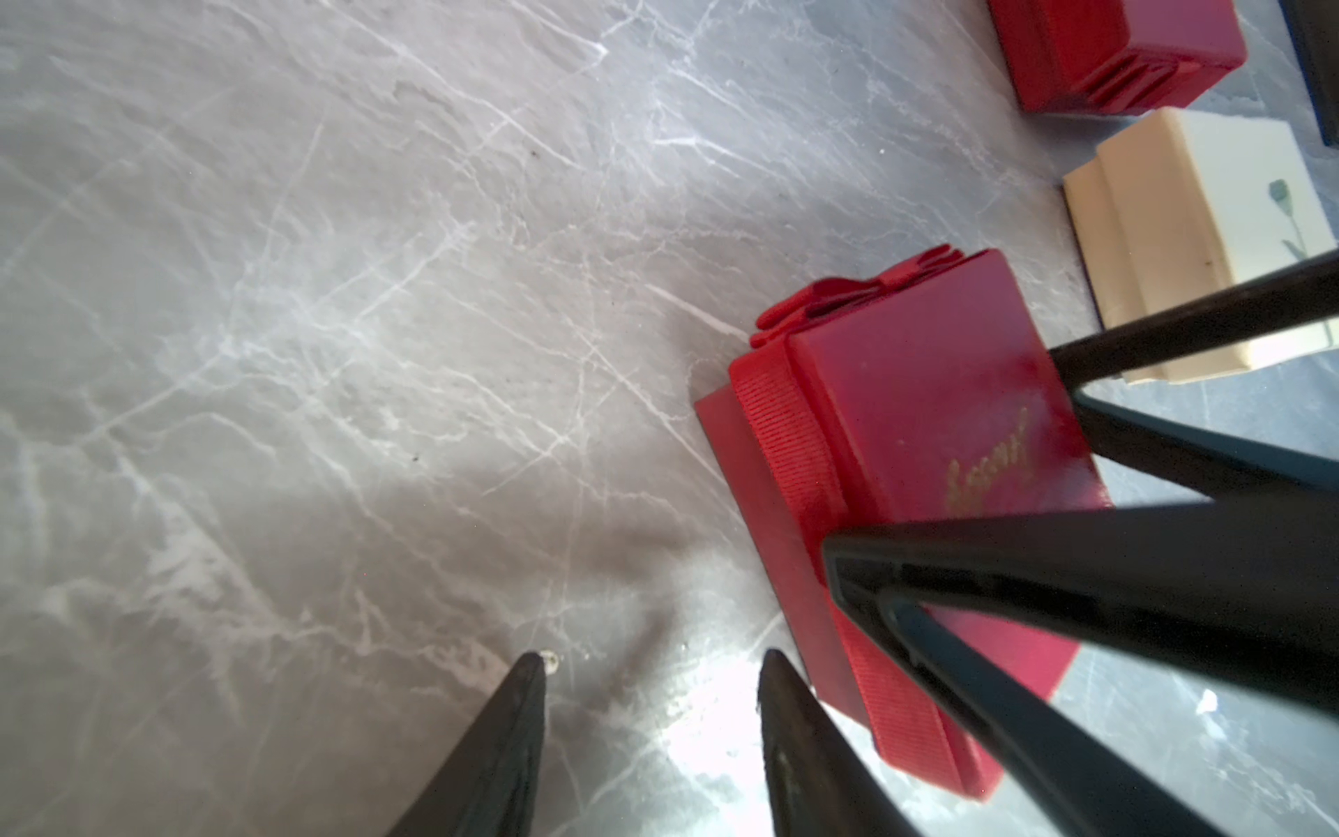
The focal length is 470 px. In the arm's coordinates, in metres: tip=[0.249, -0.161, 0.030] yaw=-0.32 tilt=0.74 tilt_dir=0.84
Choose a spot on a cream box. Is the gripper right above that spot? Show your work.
Cream box: at (1189, 239)
Going straight down, the gripper lands at: (630, 651)
Error right in the picture ≈ 0.186 m
Error up in the picture ≈ 0.114 m
Picture right, in the arm's axes = (cos(yaw), sin(yaw)) = (cos(-0.32), sin(-0.32)) = (0.949, -0.315)
Picture up, in the arm's axes = (-sin(yaw), cos(yaw)) = (0.315, 0.949)
Move = error right * picture right + error up * picture up = 0.186 * (0.949, -0.315) + 0.114 * (0.315, 0.949) = (0.212, 0.050) m
Goal = tip + move = (0.249, -0.161) + (0.212, 0.050) = (0.461, -0.111) m
Length of the move = sqrt(0.212^2 + 0.050^2) = 0.218 m
Lined up (within 0.02 m)? 0.218 >= 0.02, so no
